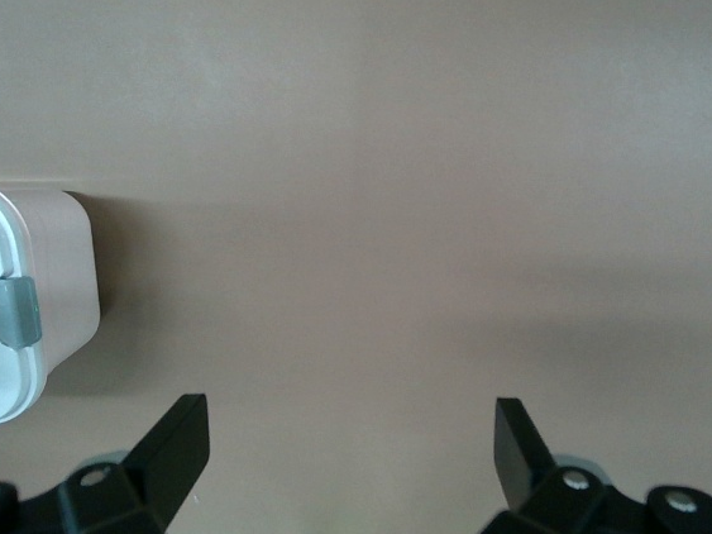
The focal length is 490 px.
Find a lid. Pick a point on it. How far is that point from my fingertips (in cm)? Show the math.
Where the fingertips would meet: at (356, 410), depth ≈ 16.4 cm
Lid: at (13, 372), depth ≈ 44.9 cm
Ahead = object depth - fingertip depth = 44.9 - 16.4 = 28.5 cm
Right of the fingertips ≈ -33.8 cm
Down from the fingertips ≈ 7.0 cm
Distance = √(ahead² + right² + down²) = √(28.5² + (-33.8)² + 7.0²) = 44.8 cm
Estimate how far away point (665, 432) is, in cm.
60.8
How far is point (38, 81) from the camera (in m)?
0.56
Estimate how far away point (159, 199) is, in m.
0.58
